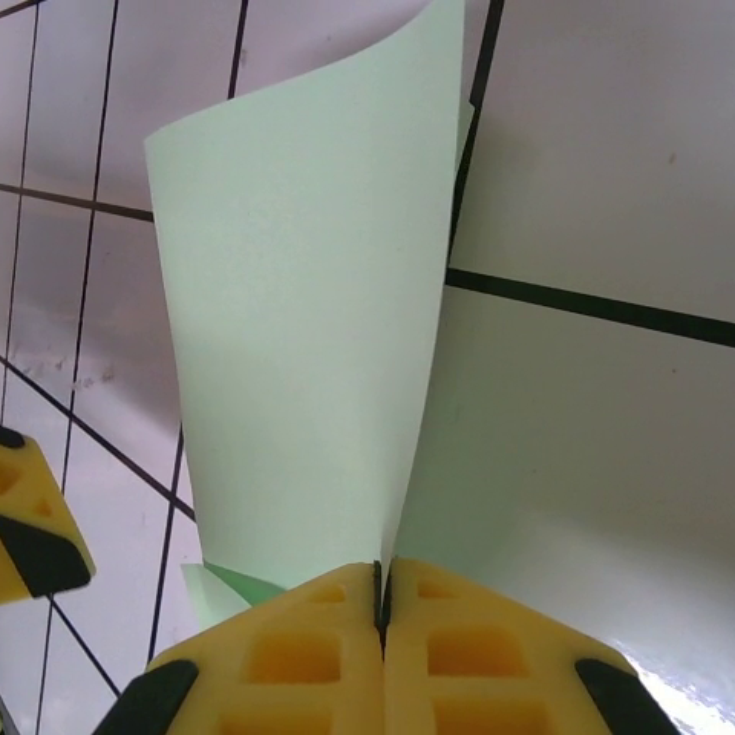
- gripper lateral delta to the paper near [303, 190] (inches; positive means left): 0.8
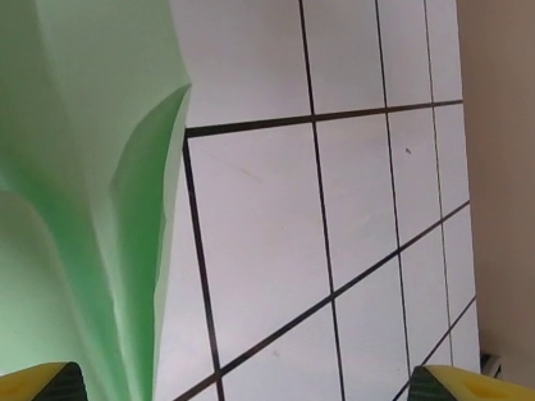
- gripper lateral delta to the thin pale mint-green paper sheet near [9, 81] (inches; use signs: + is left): 2.6
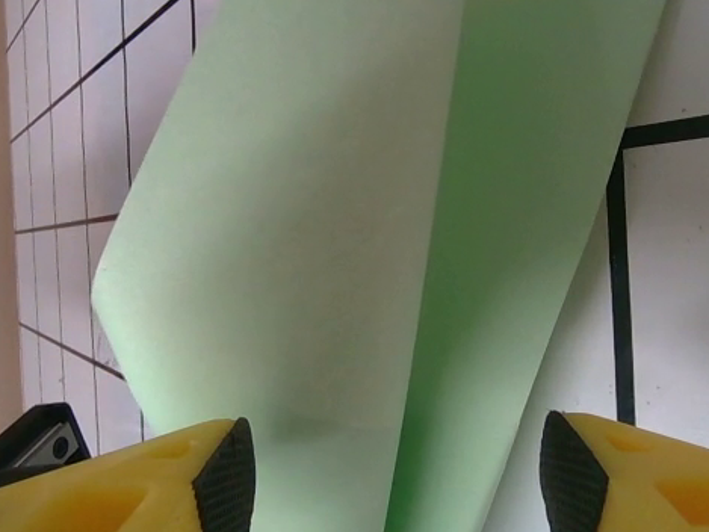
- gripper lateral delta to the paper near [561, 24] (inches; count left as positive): -1.3
